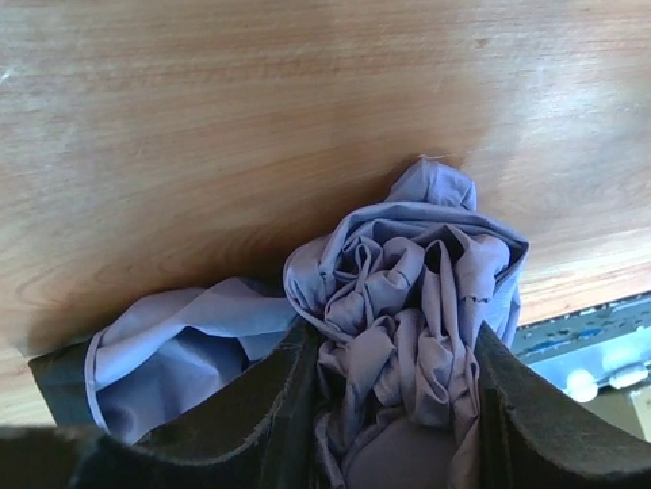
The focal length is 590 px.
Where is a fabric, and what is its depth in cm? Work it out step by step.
Position in the image: (188, 337)
Endpoints: (88, 406), (263, 288)
Span in pixels = √((263 − 88)² + (406 − 288)²) = 211 px
Physical span ≈ 5.3 cm
Depth = focal length × physical span ÷ span in pixels = 590 × 5.3 ÷ 211 = 14.8 cm
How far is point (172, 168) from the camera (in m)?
0.106
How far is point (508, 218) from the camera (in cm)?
18.5
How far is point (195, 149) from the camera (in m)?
0.104
